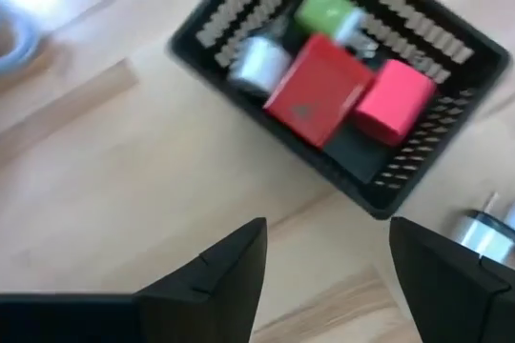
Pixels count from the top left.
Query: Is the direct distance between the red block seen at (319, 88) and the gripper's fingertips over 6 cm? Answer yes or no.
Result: Yes
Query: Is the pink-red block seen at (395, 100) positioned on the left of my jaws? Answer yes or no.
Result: No
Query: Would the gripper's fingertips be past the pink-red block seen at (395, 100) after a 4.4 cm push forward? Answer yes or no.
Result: No
